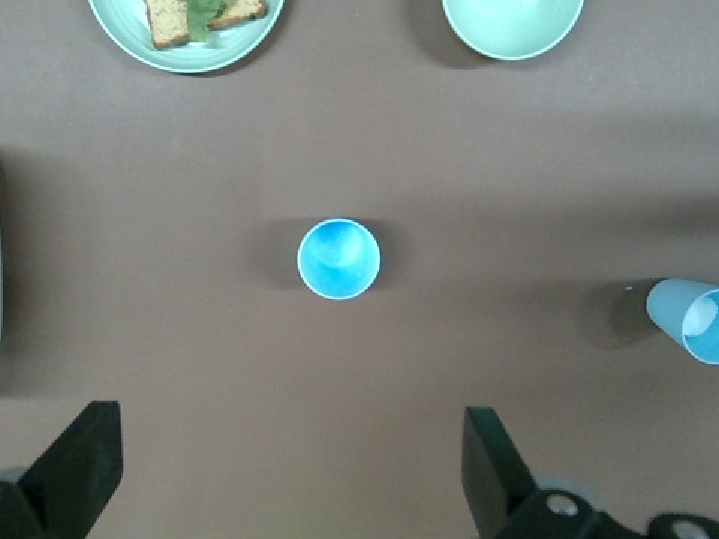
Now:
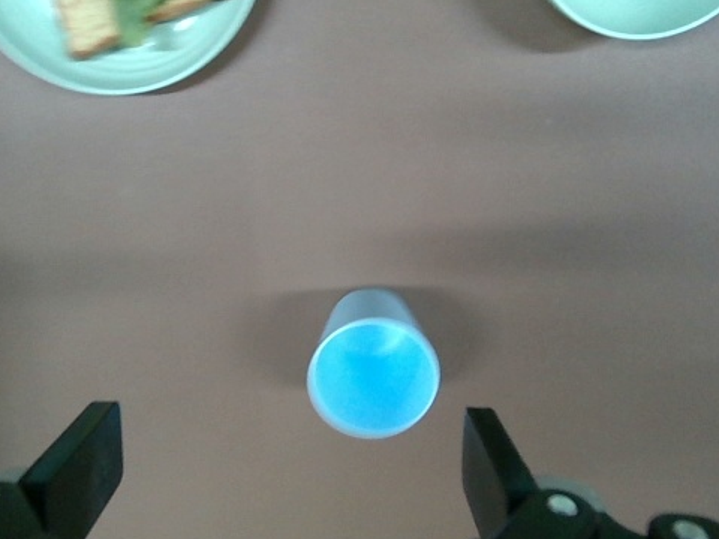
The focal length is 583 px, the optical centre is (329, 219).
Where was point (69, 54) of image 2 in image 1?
[151, 45]
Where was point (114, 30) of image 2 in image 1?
[184, 31]
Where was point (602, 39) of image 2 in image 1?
[490, 61]
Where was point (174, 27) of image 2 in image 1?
[221, 34]
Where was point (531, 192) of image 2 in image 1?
[445, 158]
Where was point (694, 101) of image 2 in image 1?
[547, 105]
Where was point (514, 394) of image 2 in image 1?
[432, 300]
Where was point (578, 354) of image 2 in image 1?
[475, 272]
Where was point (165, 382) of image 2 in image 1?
[188, 281]
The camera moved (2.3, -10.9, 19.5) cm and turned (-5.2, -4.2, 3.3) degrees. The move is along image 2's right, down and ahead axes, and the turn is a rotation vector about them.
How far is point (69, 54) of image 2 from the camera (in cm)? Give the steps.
Same point in image 1: (151, 45)
Lens distortion: small
With the camera's turn undone = (151, 45) rotated by (5.2, 4.2, -3.3) degrees = (181, -1)
Disparity in x = 181 - 69 = 112 px
Pixels from centre = 181 - 329 = -148 px
Depth = (focal length * move right - pixels from centre * move ahead) / disparity = (583 * 2.3 - (-148) * 19.5) / 112 = (1340.9 - (-2886)) / 112 = 4226.9 / 112 = 37.7 cm
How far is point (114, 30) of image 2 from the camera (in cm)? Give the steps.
Same point in image 1: (184, 31)
Lens distortion: small
With the camera's turn undone = (184, 31) rotated by (5.2, 4.2, -3.3) degrees = (212, -18)
Disparity in x = 212 - 114 = 98 px
Pixels from centre = 212 - 329 = -117 px
Depth = (focal length * move right - pixels from centre * move ahead) / disparity = (583 * 2.3 - (-117) * 19.5) / 98 = (1340.9 - (-2281.5)) / 98 = 3622.4 / 98 = 37.0 cm
